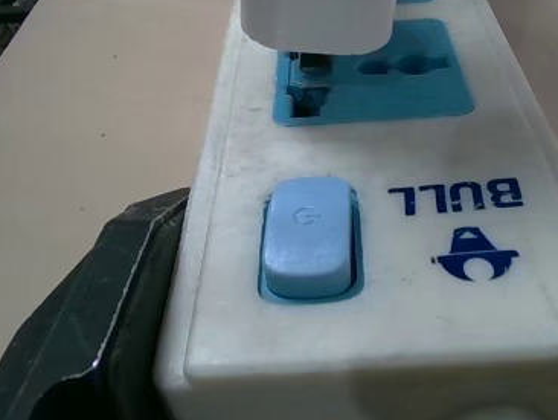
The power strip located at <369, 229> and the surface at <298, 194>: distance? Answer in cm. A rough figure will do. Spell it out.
One centimetre

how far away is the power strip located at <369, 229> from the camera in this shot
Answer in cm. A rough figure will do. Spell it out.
Seven centimetres

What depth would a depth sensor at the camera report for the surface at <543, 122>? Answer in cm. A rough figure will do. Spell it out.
Nine centimetres

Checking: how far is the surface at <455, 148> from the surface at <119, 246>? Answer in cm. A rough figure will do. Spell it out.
Five centimetres

